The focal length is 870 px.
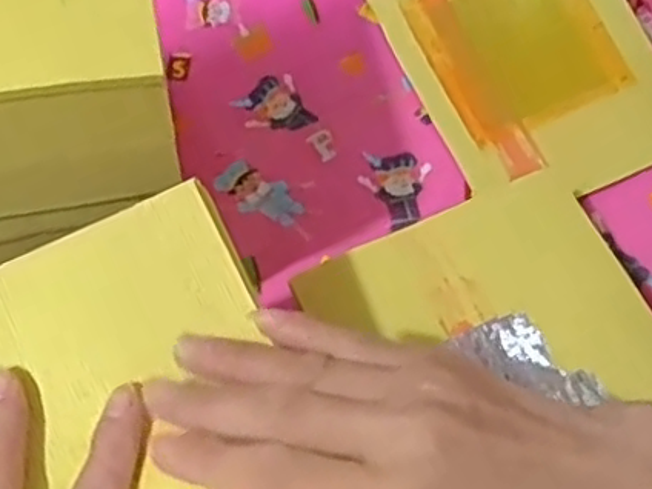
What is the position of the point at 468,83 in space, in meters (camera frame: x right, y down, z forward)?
(0.096, -0.108, 0.579)

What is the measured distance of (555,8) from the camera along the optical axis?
0.595 meters

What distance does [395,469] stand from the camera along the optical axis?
27.1 centimetres

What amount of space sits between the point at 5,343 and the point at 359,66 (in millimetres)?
338

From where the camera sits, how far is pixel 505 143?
1.838 ft

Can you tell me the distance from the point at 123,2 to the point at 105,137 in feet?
0.187

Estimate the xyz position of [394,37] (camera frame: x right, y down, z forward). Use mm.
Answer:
(48, -144, 601)

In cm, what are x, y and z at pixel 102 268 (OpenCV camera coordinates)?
(-8.4, 0.9, 33.9)

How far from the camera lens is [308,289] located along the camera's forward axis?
45.6 centimetres

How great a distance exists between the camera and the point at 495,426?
277 millimetres

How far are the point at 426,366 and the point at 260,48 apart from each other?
371 millimetres

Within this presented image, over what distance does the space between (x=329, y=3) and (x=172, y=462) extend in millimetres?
410

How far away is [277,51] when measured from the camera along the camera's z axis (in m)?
0.607

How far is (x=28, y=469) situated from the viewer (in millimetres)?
313

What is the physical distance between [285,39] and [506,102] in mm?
161

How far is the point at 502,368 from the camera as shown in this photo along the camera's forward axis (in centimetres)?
43.1

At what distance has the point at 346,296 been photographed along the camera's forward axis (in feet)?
1.472

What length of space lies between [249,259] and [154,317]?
21.2 centimetres
